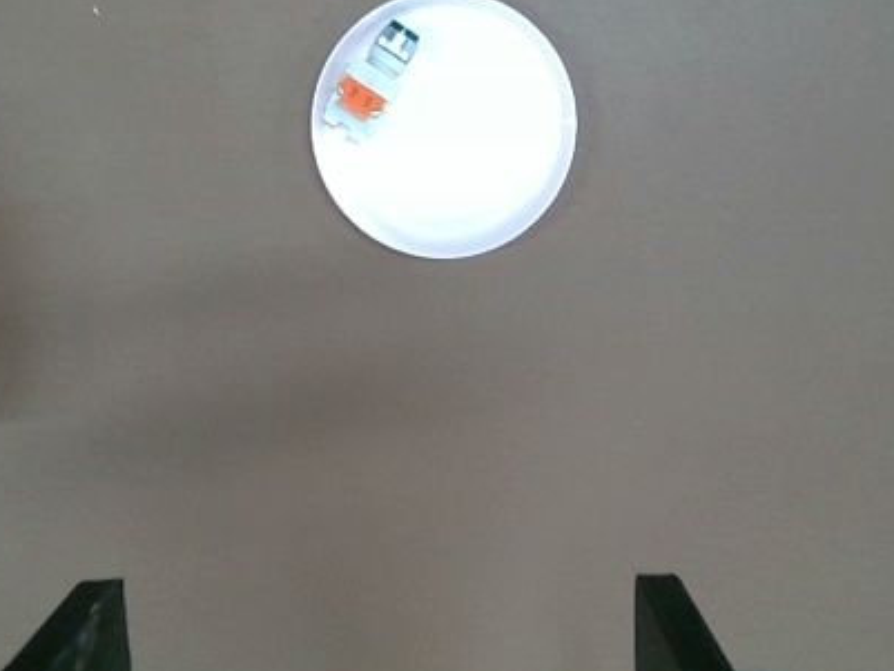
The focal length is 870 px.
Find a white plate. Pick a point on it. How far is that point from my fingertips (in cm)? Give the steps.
Where the fingertips would meet: pixel (380, 594), depth ≈ 16.4 cm
White plate: pixel (464, 163), depth ≈ 61.4 cm
Forward = object depth - fingertip depth = 61.4 - 16.4 = 45.0 cm
Right of the fingertips ≈ 3.0 cm
Down from the fingertips ≈ -14.2 cm
Distance = sqrt(forward^2 + right^2 + down^2) = sqrt(45.0^2 + 3.0^2 + (-14.2)^2) = 47.3 cm
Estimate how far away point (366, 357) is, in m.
0.646
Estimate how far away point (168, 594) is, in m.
0.681
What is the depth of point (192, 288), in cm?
63.8
